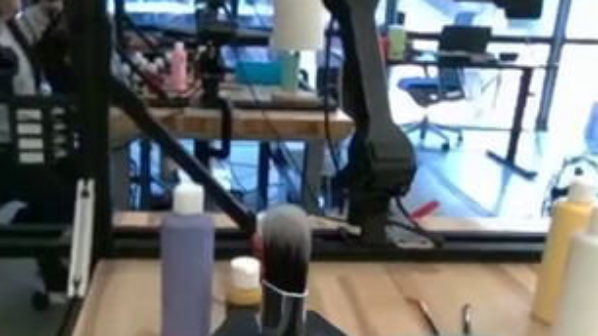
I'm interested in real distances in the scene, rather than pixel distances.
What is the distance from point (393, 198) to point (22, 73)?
1419 millimetres

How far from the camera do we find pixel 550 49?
5.01 metres

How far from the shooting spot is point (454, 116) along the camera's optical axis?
17.305 ft

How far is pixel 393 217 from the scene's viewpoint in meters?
0.89

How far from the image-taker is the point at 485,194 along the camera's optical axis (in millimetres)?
4127

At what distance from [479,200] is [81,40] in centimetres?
357.3

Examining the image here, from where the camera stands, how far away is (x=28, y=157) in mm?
1844

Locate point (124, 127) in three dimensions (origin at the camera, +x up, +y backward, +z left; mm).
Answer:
(112, -1760, 492)

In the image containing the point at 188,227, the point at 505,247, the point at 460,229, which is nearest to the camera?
the point at 188,227

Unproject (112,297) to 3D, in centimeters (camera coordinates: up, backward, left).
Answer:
(-14.8, -70.0, 21.4)

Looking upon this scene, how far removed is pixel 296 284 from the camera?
95mm

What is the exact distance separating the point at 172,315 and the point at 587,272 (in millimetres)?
384

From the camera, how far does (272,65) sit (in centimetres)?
221.1

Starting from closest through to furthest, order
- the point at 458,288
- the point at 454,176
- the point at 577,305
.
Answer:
1. the point at 577,305
2. the point at 458,288
3. the point at 454,176

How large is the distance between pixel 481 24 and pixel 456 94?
1.834 feet

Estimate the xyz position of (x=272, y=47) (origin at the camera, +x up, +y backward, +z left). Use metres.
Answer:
(0.381, -2.094, 0.092)

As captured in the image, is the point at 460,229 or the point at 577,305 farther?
the point at 460,229

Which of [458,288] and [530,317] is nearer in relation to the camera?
[530,317]

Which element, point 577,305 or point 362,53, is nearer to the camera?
point 577,305

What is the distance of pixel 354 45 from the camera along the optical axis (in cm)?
85.7

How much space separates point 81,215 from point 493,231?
595 mm

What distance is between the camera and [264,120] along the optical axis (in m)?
1.83

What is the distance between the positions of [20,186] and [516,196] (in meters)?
3.14
